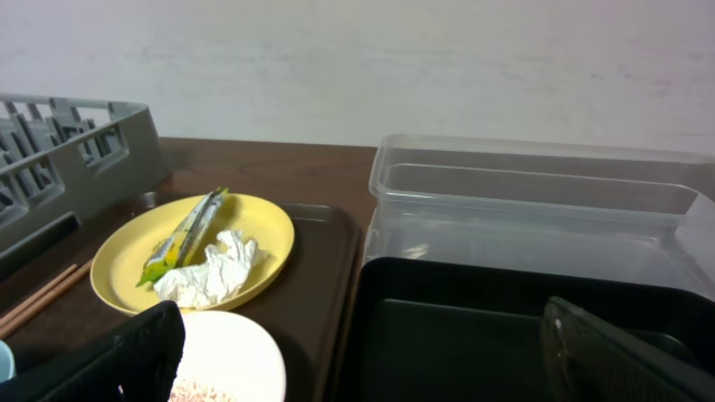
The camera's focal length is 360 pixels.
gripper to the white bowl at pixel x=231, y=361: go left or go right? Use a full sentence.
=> Aligning the TCP with the white bowl at pixel x=231, y=361 requires a shift to the left.
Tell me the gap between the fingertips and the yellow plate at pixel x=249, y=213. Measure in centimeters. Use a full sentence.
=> The yellow plate sits 34.6 cm from the gripper's fingertips.
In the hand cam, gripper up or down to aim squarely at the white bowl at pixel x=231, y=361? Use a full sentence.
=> To face the white bowl at pixel x=231, y=361 head-on, the arm should shift in its camera frame down.
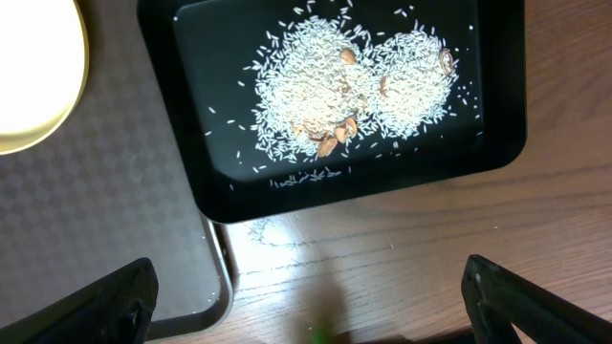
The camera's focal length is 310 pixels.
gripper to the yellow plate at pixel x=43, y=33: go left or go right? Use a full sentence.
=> Aligning the TCP with the yellow plate requires a shift to the left.
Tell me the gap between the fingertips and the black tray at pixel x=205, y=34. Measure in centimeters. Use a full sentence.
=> The black tray at pixel x=205, y=34 sits 23.1 cm from the gripper's fingertips.
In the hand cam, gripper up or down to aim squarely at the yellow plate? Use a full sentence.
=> To face the yellow plate head-on, the arm should shift in its camera frame up.
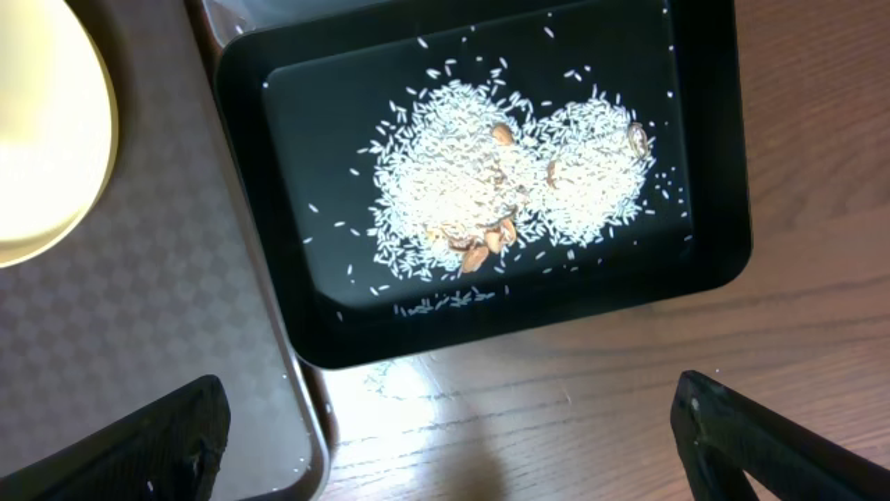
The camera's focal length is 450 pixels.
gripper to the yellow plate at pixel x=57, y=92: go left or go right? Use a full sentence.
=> Aligning the TCP with the yellow plate requires a shift to the left.
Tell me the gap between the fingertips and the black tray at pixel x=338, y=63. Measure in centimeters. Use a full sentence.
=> The black tray sits 23.2 cm from the gripper's fingertips.
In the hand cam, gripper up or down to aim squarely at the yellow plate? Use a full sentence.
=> To face the yellow plate head-on, the arm should shift in its camera frame up.
